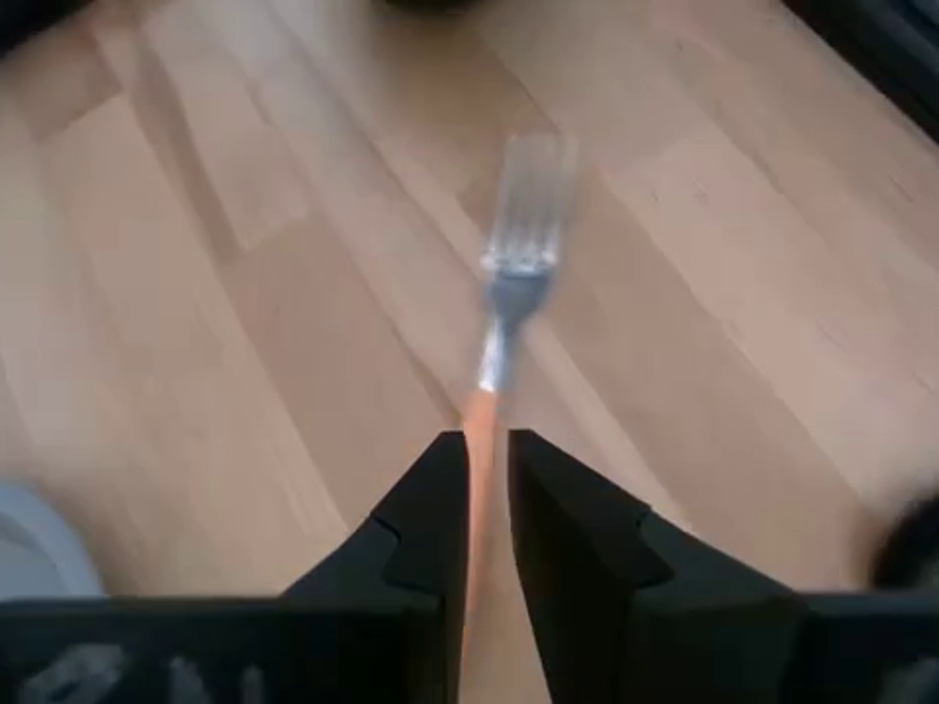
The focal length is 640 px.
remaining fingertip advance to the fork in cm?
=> 16.0 centimetres.
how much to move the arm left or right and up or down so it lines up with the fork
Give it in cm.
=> Right 3.1 centimetres and up 3.7 centimetres.
